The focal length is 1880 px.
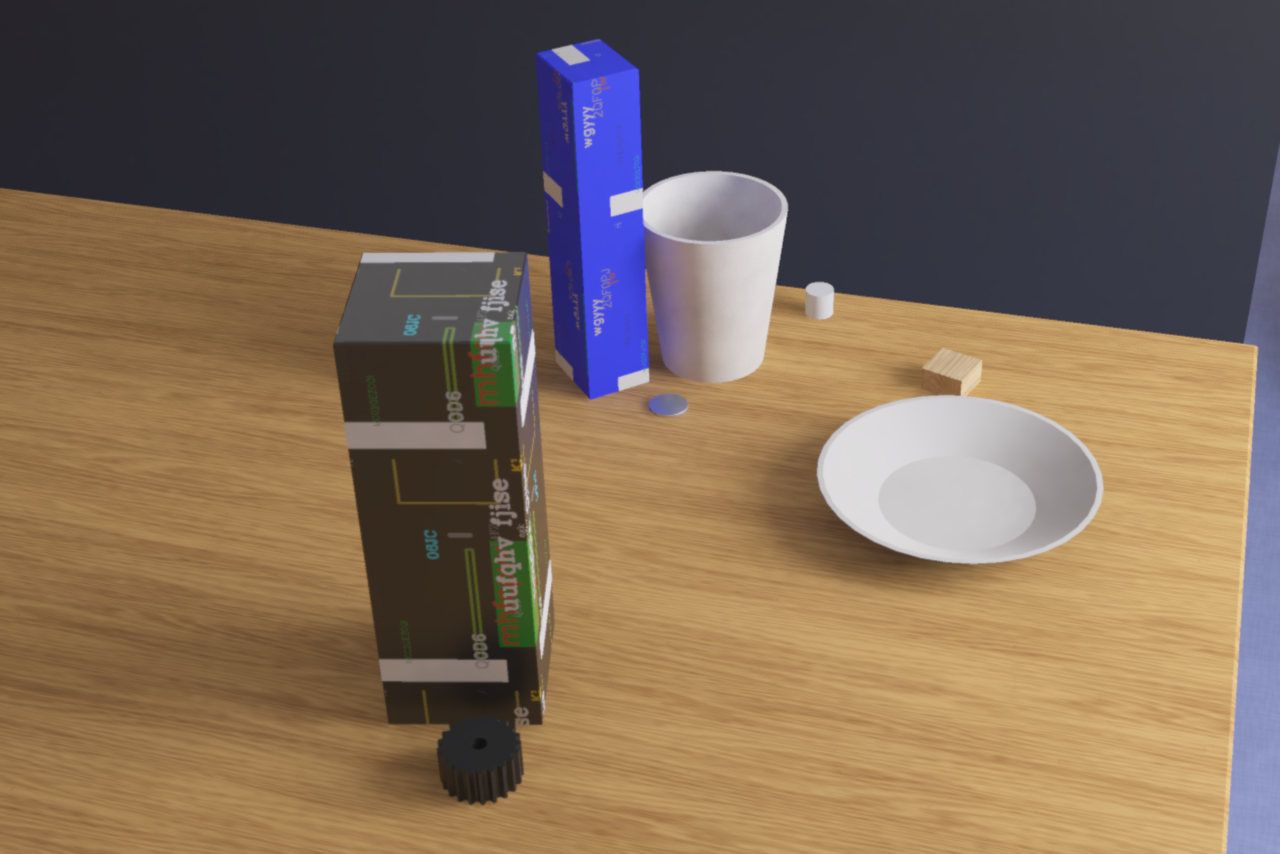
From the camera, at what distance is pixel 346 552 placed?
97.5 centimetres

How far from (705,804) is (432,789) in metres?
0.12

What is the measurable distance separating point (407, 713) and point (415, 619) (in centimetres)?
5.8

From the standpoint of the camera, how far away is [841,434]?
39.78 inches

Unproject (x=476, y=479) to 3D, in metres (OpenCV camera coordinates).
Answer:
(-0.068, 0.022, 0.785)

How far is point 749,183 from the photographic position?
1.09 m

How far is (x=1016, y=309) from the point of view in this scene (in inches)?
60.84

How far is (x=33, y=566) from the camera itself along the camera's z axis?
973mm

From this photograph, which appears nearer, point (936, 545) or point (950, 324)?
point (936, 545)

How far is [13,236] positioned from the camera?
126.7 centimetres

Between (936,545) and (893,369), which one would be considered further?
(893,369)

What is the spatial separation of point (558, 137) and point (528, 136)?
0.59 m

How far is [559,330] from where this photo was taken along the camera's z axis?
109.5cm

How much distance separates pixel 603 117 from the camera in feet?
3.25

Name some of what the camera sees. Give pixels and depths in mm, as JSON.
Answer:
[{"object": "coin", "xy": [668, 405], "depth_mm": 1073}]

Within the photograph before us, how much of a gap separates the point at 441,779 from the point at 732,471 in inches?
10.52

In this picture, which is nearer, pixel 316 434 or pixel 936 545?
pixel 936 545

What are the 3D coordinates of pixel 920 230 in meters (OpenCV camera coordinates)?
(0.228, -0.160, 1.530)
